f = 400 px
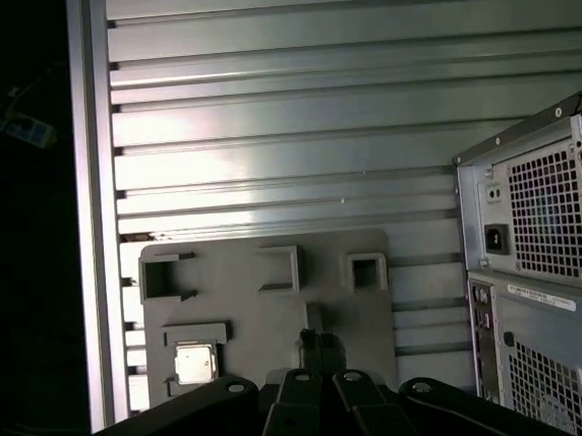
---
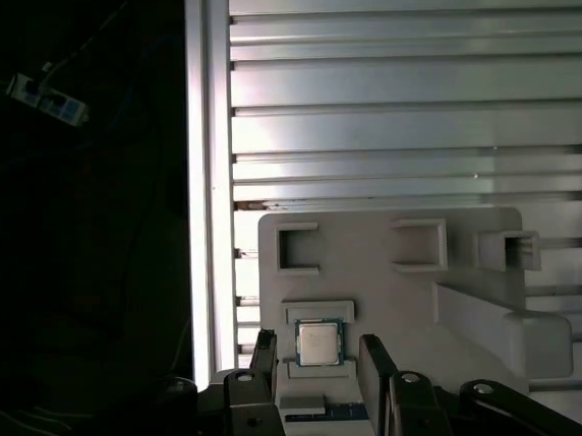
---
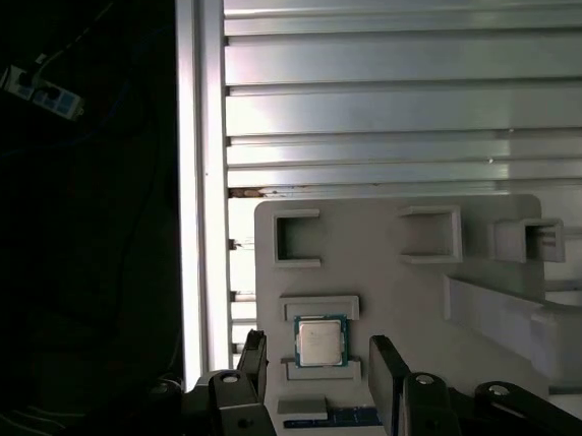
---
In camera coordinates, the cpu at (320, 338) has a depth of 287 millimetres.
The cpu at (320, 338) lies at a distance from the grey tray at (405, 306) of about 69 millimetres.
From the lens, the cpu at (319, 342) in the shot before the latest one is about 314 millimetres away.
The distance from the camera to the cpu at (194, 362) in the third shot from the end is 341 millimetres.
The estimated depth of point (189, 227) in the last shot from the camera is 313 millimetres.
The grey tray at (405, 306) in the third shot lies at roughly 299 millimetres from the camera.
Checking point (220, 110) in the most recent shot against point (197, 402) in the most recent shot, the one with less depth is point (197, 402) in the most recent shot.
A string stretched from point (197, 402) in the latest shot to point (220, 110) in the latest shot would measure 250 millimetres.
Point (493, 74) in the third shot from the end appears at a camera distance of 360 millimetres.
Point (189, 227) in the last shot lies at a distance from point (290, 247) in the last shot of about 80 millimetres.
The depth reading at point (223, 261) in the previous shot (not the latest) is 340 millimetres.
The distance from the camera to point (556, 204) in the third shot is 305 millimetres.
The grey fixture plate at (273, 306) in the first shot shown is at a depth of 353 millimetres.
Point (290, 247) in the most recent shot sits 304 millimetres from the camera.
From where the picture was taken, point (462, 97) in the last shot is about 310 millimetres away.
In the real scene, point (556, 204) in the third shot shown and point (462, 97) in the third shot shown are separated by 110 millimetres, point to point.
